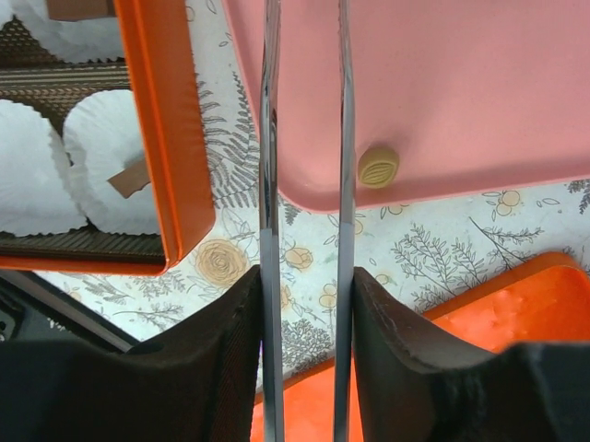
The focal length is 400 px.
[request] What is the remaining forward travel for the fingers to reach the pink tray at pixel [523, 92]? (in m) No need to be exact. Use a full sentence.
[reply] In the pointing direction, the distance still to close between the jaws and the pink tray at pixel [523, 92] is 0.10 meters.
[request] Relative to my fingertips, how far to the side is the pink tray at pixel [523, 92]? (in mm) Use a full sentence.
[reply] The lateral move that lines the hand up with the pink tray at pixel [523, 92] is 111 millimeters to the right.
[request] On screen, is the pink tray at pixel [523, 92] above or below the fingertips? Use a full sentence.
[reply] The pink tray at pixel [523, 92] appears above the fingertips in the shot.
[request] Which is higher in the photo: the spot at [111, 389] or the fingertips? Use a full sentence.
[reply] In the photo, the fingertips appear higher than the spot at [111, 389].
